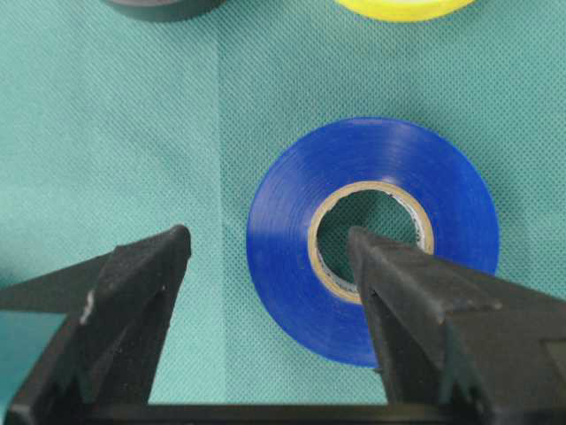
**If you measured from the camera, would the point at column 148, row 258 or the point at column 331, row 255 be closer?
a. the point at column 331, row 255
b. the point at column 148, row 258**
b

